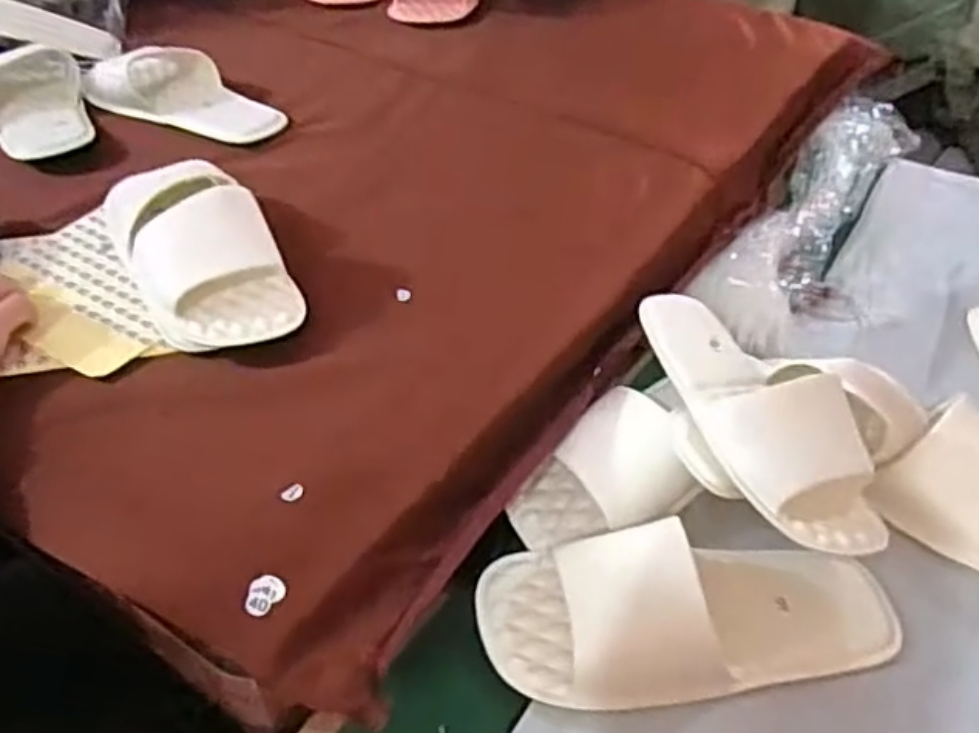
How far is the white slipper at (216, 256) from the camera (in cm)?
64.8
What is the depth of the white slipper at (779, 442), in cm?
61.1
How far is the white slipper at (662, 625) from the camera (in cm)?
55.4
